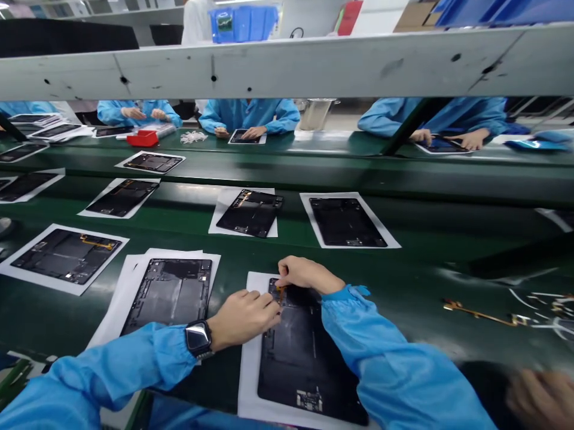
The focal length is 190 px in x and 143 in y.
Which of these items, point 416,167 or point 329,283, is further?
point 416,167

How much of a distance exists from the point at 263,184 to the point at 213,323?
56.9cm

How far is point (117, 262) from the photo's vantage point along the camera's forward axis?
359mm

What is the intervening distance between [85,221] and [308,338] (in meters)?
0.707

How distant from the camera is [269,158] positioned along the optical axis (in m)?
0.960

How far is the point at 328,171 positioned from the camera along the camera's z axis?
0.966 meters

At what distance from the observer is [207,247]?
0.450m

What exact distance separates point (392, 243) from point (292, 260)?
31.5 cm

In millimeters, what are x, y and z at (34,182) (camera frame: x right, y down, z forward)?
(-981, -177, 474)

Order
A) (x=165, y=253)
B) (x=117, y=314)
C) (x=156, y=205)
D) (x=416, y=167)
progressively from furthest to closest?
(x=416, y=167)
(x=156, y=205)
(x=165, y=253)
(x=117, y=314)

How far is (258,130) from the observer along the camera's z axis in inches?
37.04

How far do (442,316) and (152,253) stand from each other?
0.644 metres

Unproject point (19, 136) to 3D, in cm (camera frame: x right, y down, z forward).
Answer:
(-135.3, -55.3, 59.8)

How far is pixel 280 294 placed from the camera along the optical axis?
1.299 feet

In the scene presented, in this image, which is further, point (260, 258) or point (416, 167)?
point (416, 167)

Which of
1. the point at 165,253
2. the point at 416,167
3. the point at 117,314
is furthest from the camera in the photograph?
the point at 416,167

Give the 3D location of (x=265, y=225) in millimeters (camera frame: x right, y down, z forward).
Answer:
(-66, 42, 546)

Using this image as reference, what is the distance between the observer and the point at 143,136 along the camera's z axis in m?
0.744

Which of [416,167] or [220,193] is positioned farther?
[416,167]

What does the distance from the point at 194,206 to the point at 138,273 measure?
304 mm

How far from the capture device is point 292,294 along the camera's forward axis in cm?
41.8

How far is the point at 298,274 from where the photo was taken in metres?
0.358

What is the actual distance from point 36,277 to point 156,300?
321 mm
